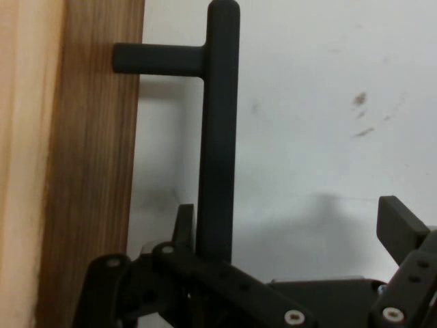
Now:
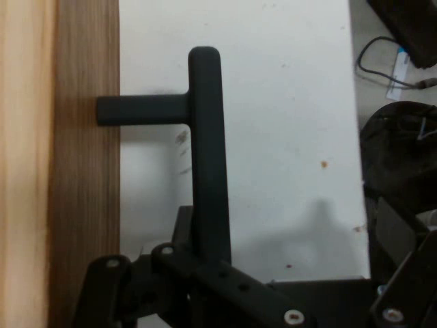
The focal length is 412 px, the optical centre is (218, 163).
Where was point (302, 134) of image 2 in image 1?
out of view
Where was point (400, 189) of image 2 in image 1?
out of view
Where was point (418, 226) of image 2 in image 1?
on the gripper
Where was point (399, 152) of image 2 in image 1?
out of view
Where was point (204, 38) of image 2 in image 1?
out of view
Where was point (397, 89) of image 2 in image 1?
out of view
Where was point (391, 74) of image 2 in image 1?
out of view
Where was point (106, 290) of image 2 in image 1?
on the gripper
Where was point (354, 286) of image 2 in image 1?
on the gripper
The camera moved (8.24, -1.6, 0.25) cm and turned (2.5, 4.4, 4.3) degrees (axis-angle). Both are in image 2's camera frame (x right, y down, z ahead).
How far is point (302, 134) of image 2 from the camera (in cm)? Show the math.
Match in image 1: out of view, so can't triangulate
Depth ≈ 25.0 cm
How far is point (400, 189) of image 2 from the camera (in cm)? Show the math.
Match in image 1: out of view, so can't triangulate
Depth ≈ 65.9 cm
